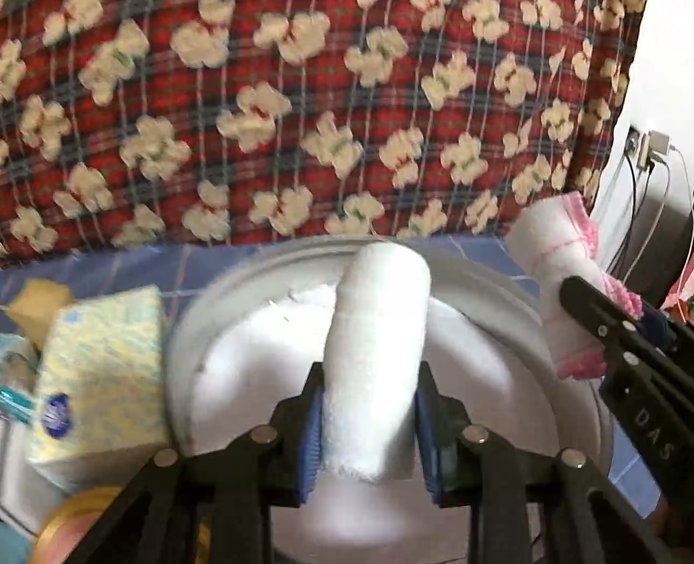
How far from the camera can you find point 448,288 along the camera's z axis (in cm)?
29.9

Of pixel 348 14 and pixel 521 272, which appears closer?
pixel 348 14

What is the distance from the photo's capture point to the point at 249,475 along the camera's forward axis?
63 millimetres

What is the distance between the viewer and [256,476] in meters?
0.06

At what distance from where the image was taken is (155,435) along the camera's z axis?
0.407 feet

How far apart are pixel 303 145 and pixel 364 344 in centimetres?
30.6

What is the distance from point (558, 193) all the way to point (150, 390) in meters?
0.65

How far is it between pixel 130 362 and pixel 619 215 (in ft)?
3.08

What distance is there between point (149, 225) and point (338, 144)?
0.24m

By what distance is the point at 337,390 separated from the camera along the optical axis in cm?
9.9

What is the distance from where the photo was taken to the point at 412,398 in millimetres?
101

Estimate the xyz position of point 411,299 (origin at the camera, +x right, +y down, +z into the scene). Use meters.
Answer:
(0.023, 0.006, 0.116)

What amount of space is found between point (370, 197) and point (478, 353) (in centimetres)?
24.6

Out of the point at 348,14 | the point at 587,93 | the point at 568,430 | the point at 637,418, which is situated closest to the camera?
the point at 637,418

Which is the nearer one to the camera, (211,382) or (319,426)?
(319,426)

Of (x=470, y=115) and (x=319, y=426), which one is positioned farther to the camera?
(x=470, y=115)

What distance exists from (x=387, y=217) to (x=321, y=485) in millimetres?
359

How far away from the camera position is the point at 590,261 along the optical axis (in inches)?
5.57

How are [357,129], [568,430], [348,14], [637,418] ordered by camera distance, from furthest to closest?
[357,129], [348,14], [568,430], [637,418]

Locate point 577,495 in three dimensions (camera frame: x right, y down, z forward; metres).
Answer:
(0.049, 0.046, 0.046)

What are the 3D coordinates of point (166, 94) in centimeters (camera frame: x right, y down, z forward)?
(-18.3, -18.6, 25.3)

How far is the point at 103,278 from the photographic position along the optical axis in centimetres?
29.4

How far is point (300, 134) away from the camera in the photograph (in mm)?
338
